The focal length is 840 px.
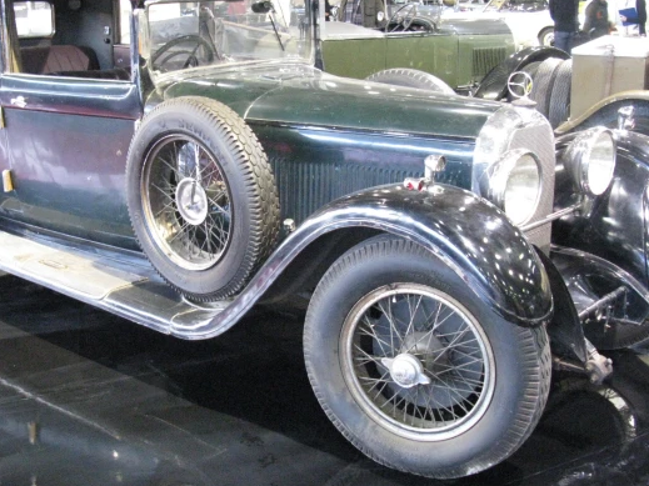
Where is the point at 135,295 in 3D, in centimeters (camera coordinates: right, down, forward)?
(-84, 24, 374)

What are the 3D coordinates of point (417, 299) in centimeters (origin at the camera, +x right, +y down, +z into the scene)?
(33, 20, 303)

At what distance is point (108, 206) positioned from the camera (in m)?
4.06

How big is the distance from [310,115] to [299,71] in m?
0.85

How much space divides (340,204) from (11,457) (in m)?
1.58

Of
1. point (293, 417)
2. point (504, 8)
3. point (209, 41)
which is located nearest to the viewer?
point (293, 417)

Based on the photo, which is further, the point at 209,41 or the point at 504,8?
the point at 504,8

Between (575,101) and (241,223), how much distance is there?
4.39 m

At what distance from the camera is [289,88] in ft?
12.1

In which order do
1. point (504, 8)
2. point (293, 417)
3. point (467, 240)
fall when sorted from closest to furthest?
1. point (467, 240)
2. point (293, 417)
3. point (504, 8)

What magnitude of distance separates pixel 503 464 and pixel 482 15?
9668mm

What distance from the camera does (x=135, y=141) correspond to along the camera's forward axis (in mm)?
3553

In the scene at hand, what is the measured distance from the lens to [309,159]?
3.50 metres

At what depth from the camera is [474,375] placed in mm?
3144

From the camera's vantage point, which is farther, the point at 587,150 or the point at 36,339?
the point at 36,339

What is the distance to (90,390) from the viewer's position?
3704 millimetres

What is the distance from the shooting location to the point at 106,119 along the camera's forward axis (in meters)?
3.89

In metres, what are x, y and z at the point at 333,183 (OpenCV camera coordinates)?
(0.04, -0.25, 3.47)

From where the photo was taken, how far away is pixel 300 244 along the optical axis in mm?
3040

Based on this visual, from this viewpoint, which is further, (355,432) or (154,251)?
(154,251)

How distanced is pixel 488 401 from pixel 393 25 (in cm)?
903

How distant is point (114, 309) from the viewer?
367 centimetres

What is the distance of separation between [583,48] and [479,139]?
4149 mm
